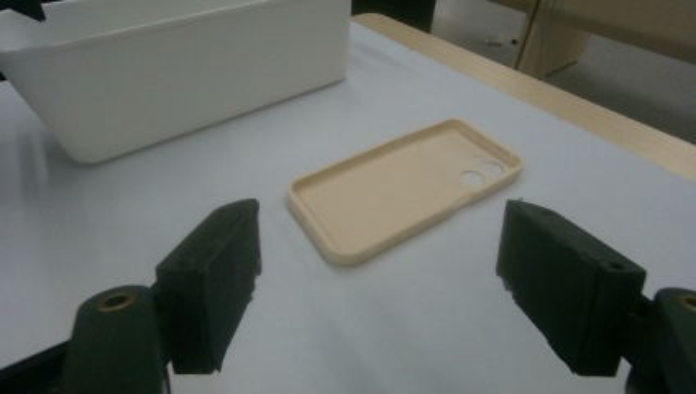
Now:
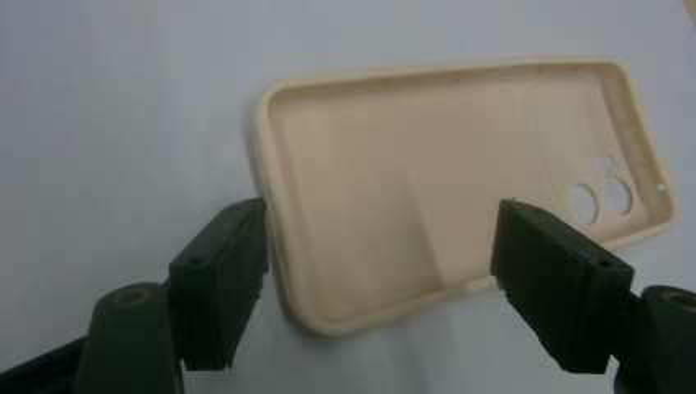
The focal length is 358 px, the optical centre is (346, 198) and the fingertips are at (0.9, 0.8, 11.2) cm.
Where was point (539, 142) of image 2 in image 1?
[433, 163]
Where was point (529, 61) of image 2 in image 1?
[408, 133]
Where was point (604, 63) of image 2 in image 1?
[449, 121]
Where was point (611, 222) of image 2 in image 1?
[495, 180]
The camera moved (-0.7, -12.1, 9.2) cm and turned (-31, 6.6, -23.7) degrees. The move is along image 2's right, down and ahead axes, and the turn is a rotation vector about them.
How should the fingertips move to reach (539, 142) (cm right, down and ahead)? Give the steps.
In image 1: (433, 163)
Lens distortion: small
Without the rotation = (433, 163) rotated by (31, -6.6, 23.7) degrees = (456, -16)
Disparity in y = -16 - 142 = -158 px
Pixels from centre = -16 - 198 = -214 px
Depth = (focal length * move down - pixels from centre * move ahead) / disparity = (358 * (-12.1) - (-214) * 9.2) / (-158) = (-4331.8 - (-1968.8)) / (-158) = -2363 / (-158) = 15.0 cm
Right of the camera = (x - centre x) * depth / focal length = (539 - 346) * 15.0 / 358 = 8.1 cm
Down from the camera = (y - centre y) * depth / focal length = (142 - 198) * 15.0 / 358 = -2.3 cm
From the fingertips = (right, down, depth) - fingertips = (8.1, -2.3, 15.0) - (0.9, 0.8, 11.2) = (7.2, -3.1, 3.8) cm
Is that point where the fingertips would close? no
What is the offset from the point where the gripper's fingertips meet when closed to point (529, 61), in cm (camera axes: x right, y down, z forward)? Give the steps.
In image 1: (408, 133)
Lens distortion: small
Without the rotation = (408, 133) rotated by (31, -6.6, 23.7) degrees = (450, -70)
Disparity in y = -70 - 61 = -131 px
Pixels from centre = -70 - 198 = -268 px
Depth = (focal length * move down - pixels from centre * move ahead) / disparity = (358 * (-12.1) - (-268) * 9.2) / (-131) = (-4331.8 - (-2465.6)) / (-131) = -1866.2 / (-131) = 14.2 cm
Right of the camera = (x - centre x) * depth / focal length = (529 - 346) * 14.2 / 358 = 7.3 cm
Down from the camera = (y - centre y) * depth / focal length = (61 - 198) * 14.2 / 358 = -5.4 cm
From the fingertips = (right, down, depth) - fingertips = (7.3, -5.4, 14.2) - (0.9, 0.8, 11.2) = (6.4, -6.2, 3.0) cm
Is that point where the fingertips would close? no
